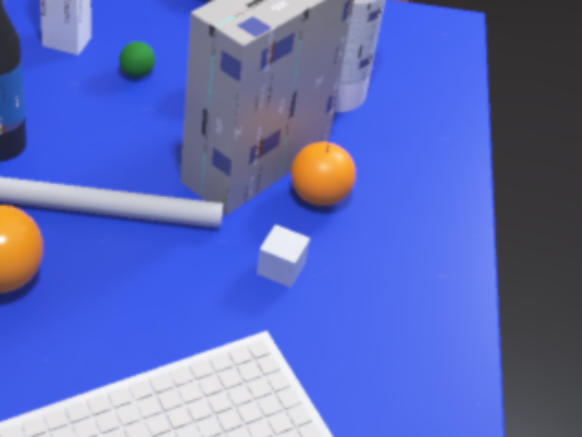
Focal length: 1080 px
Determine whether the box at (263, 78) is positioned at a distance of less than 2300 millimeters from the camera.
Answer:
Yes
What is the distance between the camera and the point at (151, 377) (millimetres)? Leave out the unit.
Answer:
937
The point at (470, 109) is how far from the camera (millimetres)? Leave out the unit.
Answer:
1277
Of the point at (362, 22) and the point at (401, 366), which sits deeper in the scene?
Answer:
point at (362, 22)
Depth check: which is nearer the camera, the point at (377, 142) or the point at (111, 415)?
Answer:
point at (111, 415)
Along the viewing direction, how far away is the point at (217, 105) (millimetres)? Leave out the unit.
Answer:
1023
